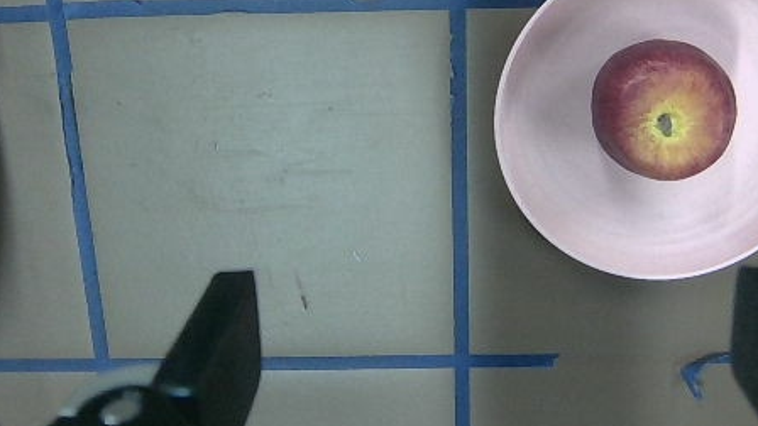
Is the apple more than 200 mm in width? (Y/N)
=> N
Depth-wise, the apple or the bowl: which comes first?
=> The apple
